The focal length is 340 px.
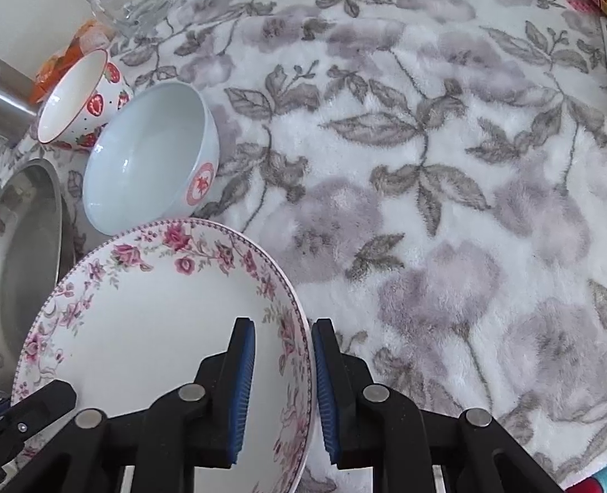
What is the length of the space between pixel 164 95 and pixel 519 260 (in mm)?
252

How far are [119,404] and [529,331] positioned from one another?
0.23m

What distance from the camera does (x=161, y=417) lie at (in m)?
0.07

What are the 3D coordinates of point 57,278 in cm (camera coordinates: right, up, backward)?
(-16.9, -2.3, -19.1)

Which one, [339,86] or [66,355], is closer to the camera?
[66,355]

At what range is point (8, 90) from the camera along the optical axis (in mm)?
349

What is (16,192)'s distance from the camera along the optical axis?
27.1 cm

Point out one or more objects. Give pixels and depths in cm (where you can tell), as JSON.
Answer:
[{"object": "tabletop", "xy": [465, 158], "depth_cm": 18.1}, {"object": "wide steel basin", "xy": [16, 269], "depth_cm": 27.0}, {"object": "strawberry bowl", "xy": [77, 103]}, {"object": "pale bowl", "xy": [150, 158], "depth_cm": 23.4}]

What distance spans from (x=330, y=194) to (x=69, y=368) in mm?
192

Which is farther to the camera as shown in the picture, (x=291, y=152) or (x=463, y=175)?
(x=291, y=152)

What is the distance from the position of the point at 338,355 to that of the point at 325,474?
0.394ft

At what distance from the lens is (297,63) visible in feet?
0.78

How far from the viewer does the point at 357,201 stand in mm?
197

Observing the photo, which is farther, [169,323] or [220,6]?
[220,6]

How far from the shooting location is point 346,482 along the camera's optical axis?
0.16 metres

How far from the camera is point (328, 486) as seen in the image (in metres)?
0.16

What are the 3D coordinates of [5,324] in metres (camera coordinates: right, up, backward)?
(-0.318, -0.088, -0.255)

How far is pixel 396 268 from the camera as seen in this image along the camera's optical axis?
0.18 meters
